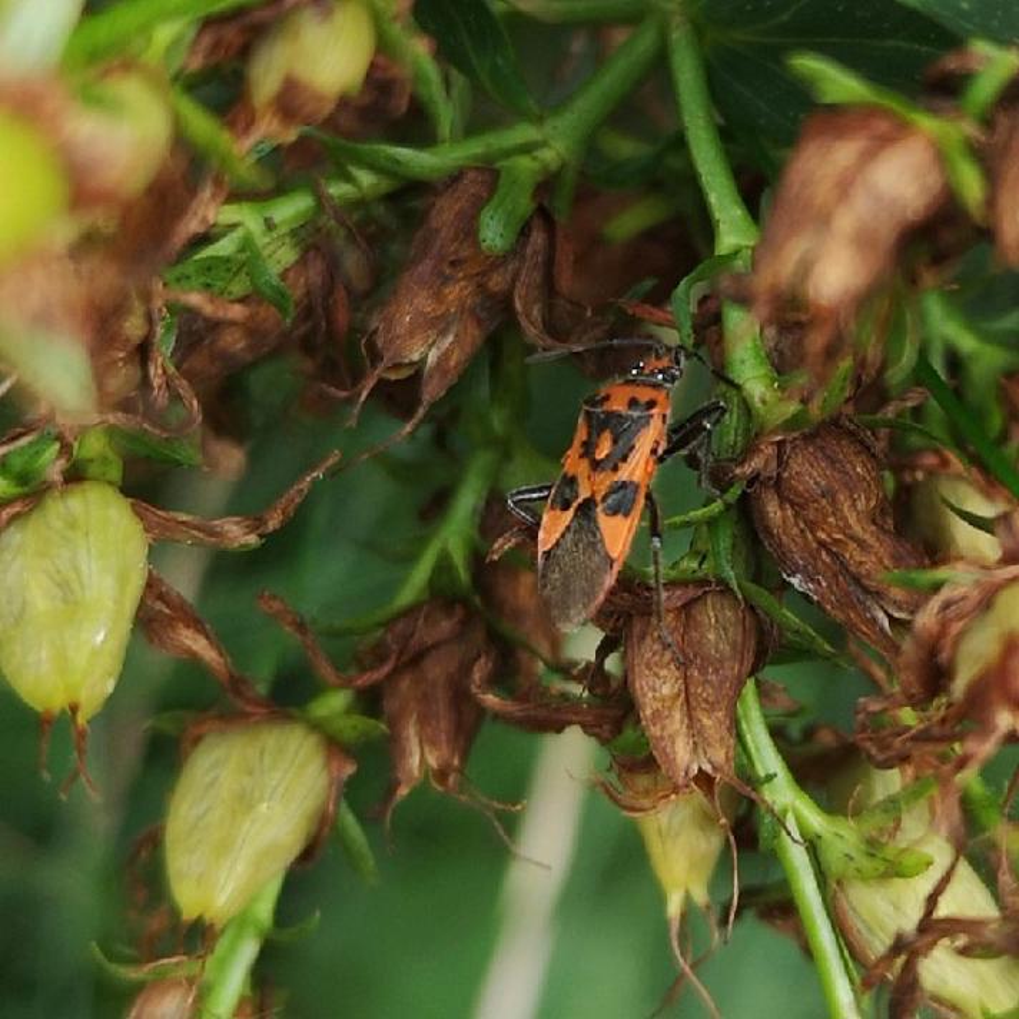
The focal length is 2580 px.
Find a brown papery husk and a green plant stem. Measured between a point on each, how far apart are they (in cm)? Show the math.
Brown papery husk: pixel (842, 222), depth ≈ 6.6 cm
Green plant stem: pixel (723, 219), depth ≈ 7.9 cm
Gap across the image ≈ 0.2 cm
Depth gap = 7.9 − 6.6 = 1.3 cm
Straight-line distance = √(gap across the image² + depth gap²) = √(0.2² + 1.3²) = 1.3 cm
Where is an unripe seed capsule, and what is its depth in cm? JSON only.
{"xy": [244, 813], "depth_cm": 8.3}
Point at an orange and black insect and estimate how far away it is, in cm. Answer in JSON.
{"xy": [610, 484], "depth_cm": 8.5}
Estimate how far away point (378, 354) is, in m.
0.081
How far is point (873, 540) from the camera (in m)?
0.076
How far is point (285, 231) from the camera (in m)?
0.081
